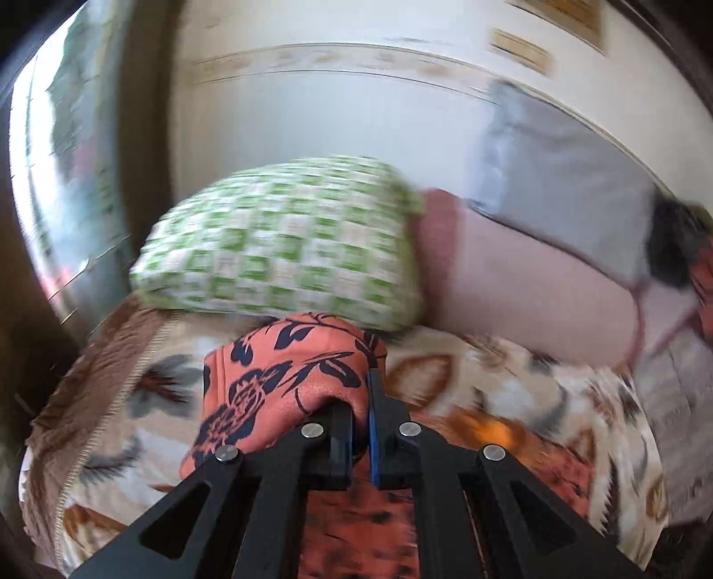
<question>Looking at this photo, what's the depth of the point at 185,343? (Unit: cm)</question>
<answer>Depth: 39.6 cm.</answer>
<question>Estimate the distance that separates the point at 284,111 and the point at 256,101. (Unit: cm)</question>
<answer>About 11.3 cm, straight-line.</answer>
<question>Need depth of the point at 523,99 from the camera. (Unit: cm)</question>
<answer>Approximately 42.1 cm.</answer>
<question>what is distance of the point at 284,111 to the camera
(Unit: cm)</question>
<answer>The camera is 65.4 cm from the point at 284,111.</answer>
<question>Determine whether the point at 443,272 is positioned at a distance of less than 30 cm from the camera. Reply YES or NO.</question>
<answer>NO</answer>
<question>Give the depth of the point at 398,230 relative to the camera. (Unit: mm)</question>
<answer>461 mm or so.</answer>
